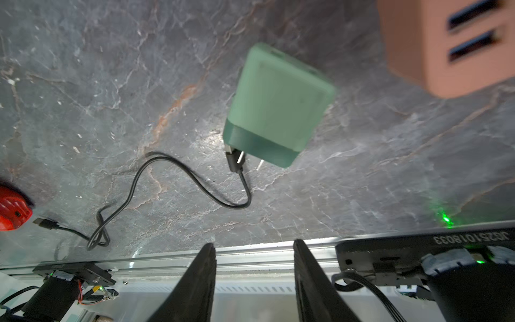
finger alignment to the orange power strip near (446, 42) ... Right: 6.1 cm, up: 9.2 cm
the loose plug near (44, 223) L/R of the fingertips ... Left
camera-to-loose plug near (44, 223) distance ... 23.5 cm
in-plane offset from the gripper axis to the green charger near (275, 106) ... Right: 0.9 cm, up: 7.0 cm
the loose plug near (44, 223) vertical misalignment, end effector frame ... Down: 9.1 cm
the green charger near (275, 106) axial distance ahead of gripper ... 1.8 cm
